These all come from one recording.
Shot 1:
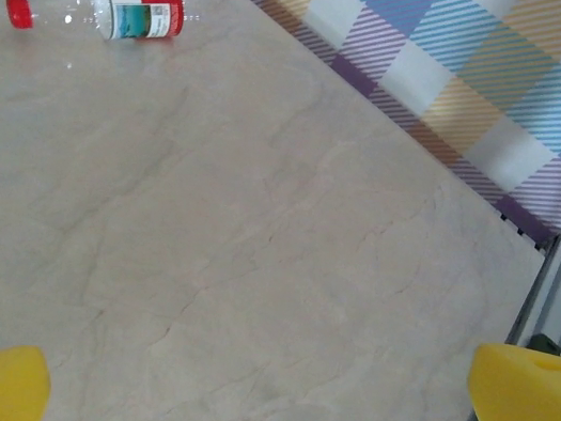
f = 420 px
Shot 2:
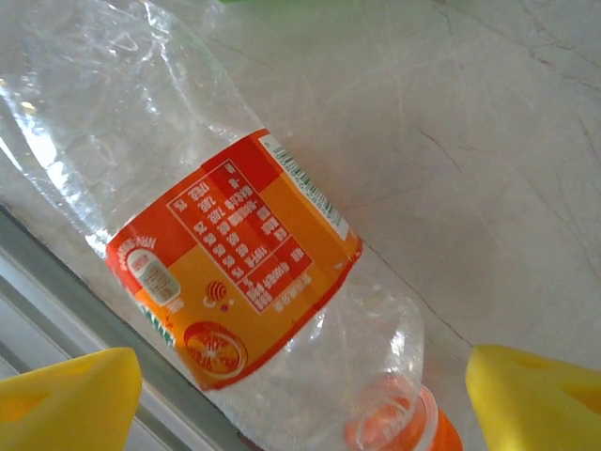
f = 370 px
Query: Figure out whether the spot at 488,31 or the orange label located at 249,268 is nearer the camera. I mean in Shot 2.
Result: The orange label located at 249,268 is closer to the camera.
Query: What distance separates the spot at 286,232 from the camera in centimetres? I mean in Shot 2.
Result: Roughly 8.2 cm from the viewpoint.
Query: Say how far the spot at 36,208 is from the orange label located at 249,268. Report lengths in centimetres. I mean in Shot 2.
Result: Around 12.1 cm.
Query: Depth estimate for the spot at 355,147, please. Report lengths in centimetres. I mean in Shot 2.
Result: Close to 11.8 cm.
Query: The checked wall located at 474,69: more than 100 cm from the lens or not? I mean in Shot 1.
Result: No
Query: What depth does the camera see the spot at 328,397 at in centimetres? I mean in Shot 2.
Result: Maybe 14.0 cm.
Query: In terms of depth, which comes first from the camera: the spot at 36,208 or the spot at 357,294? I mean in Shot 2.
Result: The nearer one is the spot at 357,294.
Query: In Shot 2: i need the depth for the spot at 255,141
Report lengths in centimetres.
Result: Estimated at 8.7 cm.
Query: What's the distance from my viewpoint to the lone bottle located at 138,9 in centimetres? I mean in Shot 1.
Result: Depth: 47.8 cm.
